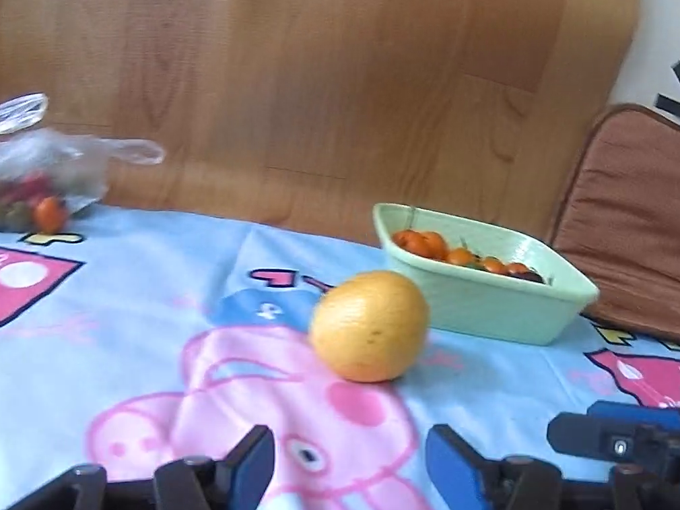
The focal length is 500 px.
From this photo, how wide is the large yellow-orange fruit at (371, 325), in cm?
About 6.2 cm.
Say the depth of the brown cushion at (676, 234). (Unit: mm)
About 549 mm.
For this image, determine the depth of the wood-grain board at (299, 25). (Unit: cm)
About 43.6 cm.
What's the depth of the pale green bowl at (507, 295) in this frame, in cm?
About 34.0 cm.
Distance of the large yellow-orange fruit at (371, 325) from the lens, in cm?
About 25.4 cm.
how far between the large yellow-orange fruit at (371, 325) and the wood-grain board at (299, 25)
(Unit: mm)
About 353 mm.
